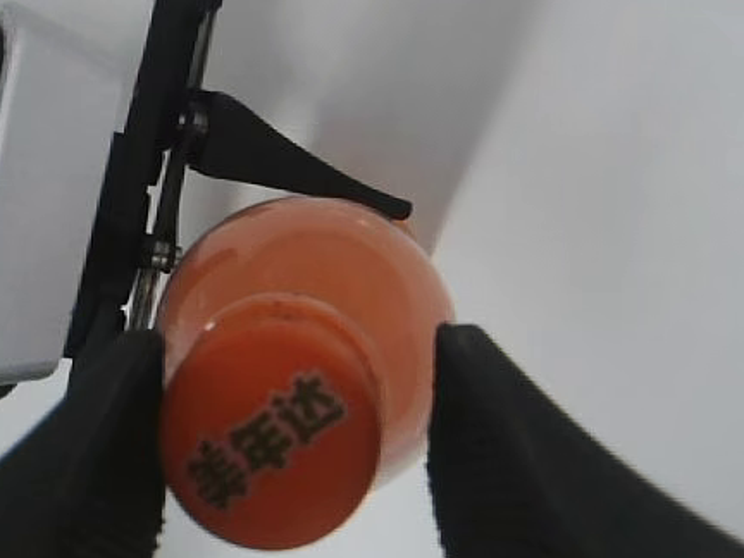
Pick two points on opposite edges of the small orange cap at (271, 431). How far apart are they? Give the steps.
Real size ≈ 3.2 cm
Edges: (271, 295), (271, 548)
Size in pixels = 548 - 295 = 253 px
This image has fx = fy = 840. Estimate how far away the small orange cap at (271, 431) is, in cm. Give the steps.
Depth = focal length × real size / size in pixels = 840 × 3.2 / 253 = 10.6 cm
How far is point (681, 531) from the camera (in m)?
0.072
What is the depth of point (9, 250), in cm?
15.8
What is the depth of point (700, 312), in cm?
33.2
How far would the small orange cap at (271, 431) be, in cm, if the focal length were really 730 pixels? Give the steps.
Depth = focal length × real size / size in pixels = 730 × 3.2 / 253 = 9.2 cm
